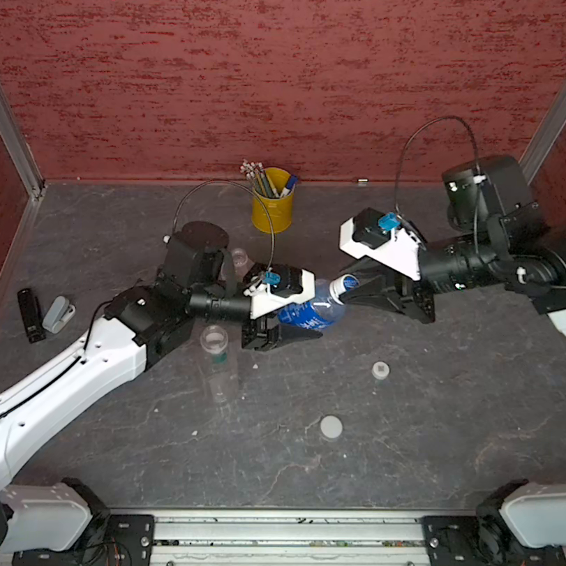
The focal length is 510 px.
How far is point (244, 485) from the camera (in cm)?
81.1
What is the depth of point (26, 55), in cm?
101.0
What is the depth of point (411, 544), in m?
0.77
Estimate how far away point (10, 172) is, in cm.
117.6
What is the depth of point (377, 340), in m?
0.98
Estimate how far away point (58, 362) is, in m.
0.49
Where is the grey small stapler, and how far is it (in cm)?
(61, 313), 97.1 cm
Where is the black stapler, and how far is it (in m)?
(31, 310), 0.971 m
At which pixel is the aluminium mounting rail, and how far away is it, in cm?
(161, 544), 76.5 cm
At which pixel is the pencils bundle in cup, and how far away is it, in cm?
(257, 175), 101.6 cm
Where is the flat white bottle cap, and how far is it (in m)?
(331, 426), 0.867 m
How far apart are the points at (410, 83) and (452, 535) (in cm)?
82.0
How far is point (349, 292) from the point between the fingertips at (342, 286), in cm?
3.0
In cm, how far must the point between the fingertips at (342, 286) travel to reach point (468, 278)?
15.1
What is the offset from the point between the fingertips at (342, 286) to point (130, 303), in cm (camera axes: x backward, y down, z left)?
5.1, 1.3, 24.7
